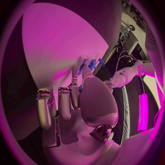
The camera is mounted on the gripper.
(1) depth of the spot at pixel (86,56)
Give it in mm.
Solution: 124 mm
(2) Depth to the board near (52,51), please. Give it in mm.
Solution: 53 mm
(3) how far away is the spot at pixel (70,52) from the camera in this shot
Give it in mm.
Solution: 82 mm
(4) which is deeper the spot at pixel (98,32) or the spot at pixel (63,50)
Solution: The spot at pixel (98,32)
